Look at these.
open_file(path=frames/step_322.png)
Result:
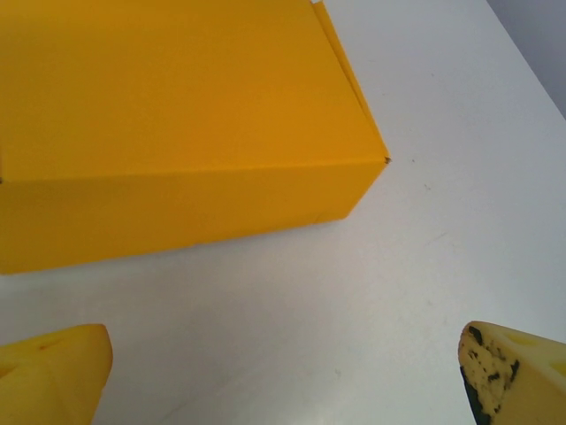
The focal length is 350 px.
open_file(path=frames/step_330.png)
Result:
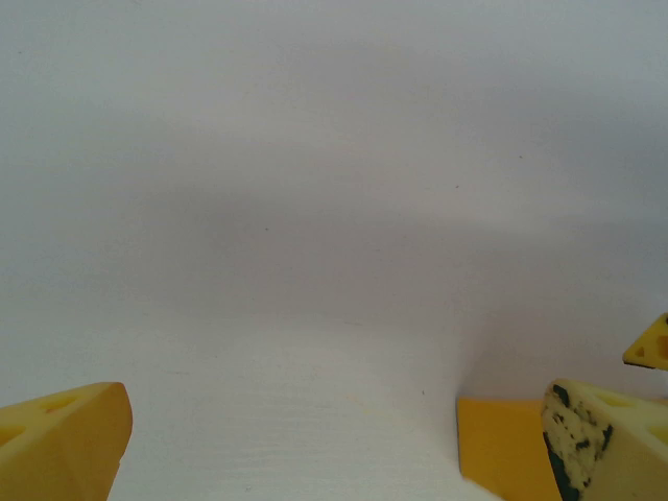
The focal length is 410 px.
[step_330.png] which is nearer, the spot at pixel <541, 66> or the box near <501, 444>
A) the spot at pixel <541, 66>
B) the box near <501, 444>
B
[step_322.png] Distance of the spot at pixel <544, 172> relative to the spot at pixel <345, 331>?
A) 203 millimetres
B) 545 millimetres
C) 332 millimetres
C
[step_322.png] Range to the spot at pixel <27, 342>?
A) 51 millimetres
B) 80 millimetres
B
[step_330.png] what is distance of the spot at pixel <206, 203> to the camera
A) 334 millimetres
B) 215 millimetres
B
